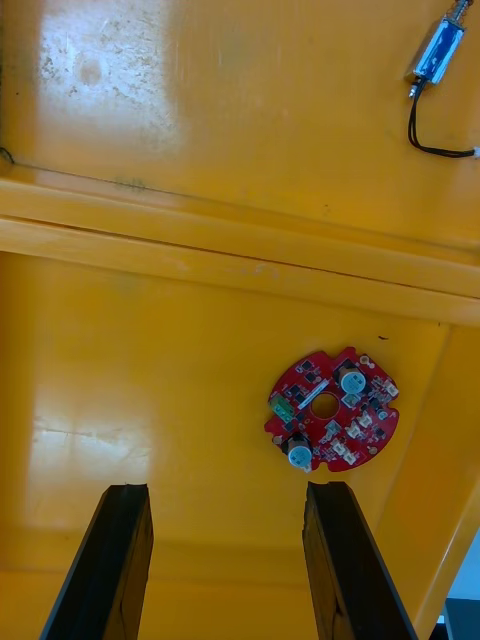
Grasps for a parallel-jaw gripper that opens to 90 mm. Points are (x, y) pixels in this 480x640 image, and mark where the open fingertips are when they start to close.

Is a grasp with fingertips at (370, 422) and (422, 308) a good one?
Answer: No

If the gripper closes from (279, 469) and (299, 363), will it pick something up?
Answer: Yes

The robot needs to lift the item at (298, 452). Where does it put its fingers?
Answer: [[293, 368], [411, 393]]

